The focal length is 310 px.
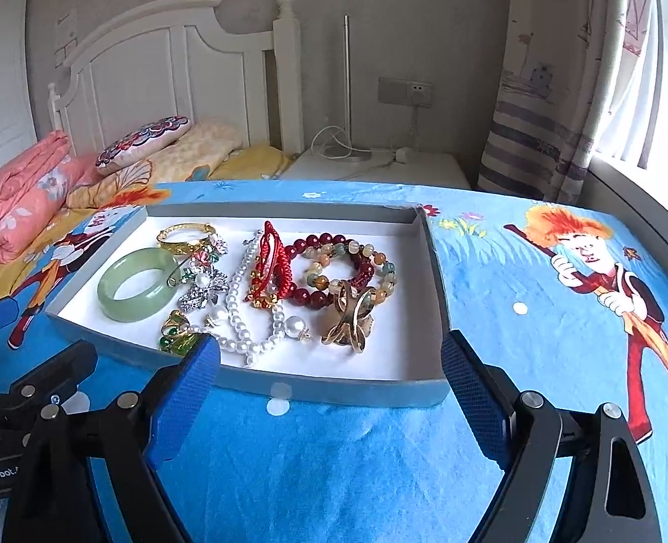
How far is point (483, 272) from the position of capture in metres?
0.241

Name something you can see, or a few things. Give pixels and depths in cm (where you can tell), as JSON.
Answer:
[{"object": "green jade bangle", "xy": [137, 284]}, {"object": "gold bangle", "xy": [187, 236]}, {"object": "pearl necklace", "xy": [238, 323]}, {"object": "shallow grey tray", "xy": [435, 276], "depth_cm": 20.0}, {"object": "silver brooch", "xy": [202, 293], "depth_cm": 21.5}, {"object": "gold cuff", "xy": [353, 318], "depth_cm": 17.0}]

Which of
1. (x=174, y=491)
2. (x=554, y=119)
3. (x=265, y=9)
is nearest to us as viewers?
(x=174, y=491)

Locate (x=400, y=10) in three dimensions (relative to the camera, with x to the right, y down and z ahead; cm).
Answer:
(21.5, -83.0, 70.4)

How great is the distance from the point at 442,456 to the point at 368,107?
103.5cm

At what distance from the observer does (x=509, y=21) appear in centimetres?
51.1

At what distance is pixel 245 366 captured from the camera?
172mm

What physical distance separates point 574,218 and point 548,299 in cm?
20.4

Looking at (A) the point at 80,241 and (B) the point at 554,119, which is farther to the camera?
(B) the point at 554,119

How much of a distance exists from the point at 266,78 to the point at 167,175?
1.611 ft

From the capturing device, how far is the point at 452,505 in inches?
4.24

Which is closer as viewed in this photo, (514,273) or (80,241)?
(514,273)

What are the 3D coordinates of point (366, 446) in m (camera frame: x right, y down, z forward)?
(0.016, 0.089, 0.138)

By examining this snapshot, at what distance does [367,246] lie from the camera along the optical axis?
239 millimetres

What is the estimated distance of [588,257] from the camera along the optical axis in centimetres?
25.1

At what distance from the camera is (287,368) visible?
0.175 metres

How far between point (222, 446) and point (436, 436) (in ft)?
0.366

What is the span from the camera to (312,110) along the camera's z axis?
3.192ft
